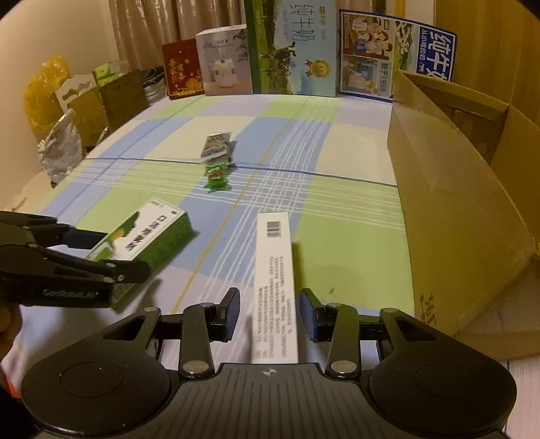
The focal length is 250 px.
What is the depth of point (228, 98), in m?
0.563
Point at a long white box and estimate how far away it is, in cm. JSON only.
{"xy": [272, 272], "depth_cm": 14.6}
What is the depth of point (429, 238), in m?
0.168
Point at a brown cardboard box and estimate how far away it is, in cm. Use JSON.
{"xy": [471, 208], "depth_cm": 10.4}
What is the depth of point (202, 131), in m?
0.436
